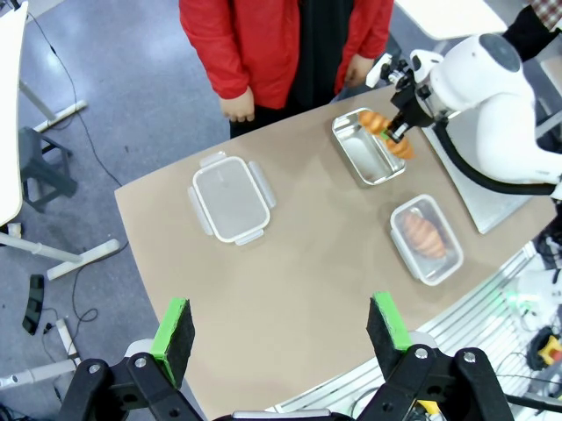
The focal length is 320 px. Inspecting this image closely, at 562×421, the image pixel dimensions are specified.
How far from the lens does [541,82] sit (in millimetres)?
2034

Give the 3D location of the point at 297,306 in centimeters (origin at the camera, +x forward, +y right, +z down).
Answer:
(66.1, 3.5, 19.5)

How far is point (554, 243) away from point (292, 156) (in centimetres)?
202.5

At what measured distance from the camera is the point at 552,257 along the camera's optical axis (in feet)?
5.106

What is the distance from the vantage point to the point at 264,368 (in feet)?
2.040

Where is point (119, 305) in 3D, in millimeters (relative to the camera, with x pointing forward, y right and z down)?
(1484, -847, 476)

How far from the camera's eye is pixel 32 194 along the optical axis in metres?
1.560

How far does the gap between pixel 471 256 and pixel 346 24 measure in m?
0.646

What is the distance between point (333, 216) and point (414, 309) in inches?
11.49

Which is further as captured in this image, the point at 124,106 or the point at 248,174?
the point at 124,106

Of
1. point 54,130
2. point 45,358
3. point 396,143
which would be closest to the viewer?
point 396,143

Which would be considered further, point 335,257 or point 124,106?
point 124,106

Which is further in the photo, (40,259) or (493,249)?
(40,259)

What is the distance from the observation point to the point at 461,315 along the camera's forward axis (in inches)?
31.93

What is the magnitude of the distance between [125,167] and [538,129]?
2466mm

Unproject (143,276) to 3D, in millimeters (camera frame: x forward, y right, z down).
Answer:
(651, -303, 136)

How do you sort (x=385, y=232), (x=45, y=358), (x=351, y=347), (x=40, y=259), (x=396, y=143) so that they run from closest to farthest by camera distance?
(x=396, y=143) → (x=351, y=347) → (x=385, y=232) → (x=45, y=358) → (x=40, y=259)

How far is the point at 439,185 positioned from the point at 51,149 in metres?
1.931

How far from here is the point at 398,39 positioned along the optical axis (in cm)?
204.3

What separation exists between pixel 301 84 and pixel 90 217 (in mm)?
1438

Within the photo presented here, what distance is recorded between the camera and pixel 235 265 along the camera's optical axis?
675mm

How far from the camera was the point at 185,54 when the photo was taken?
6.107ft

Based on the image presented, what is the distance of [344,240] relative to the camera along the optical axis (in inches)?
27.83
